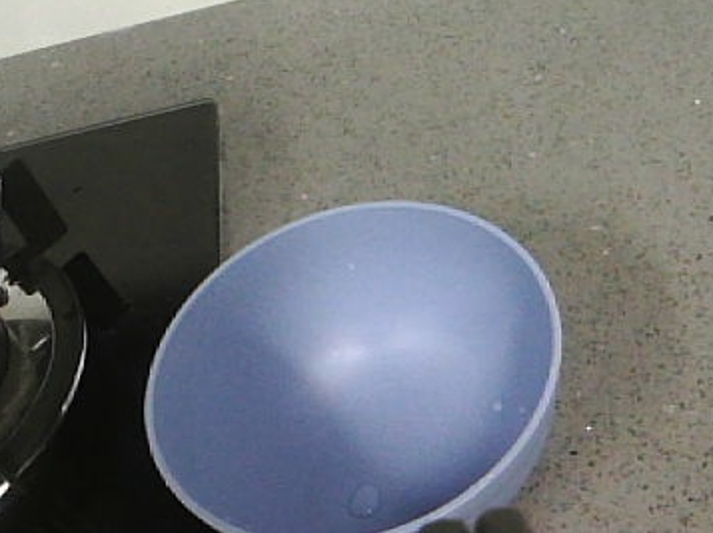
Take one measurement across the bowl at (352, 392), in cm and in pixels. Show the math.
Physical size ≈ 14.6 cm
Opposite edges: (175, 494), (543, 277)
Size in pixels = √((543 − 175)² + (494 − 277)²) = 427 px
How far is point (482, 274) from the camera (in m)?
0.384
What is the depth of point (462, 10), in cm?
58.6
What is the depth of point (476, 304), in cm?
39.4
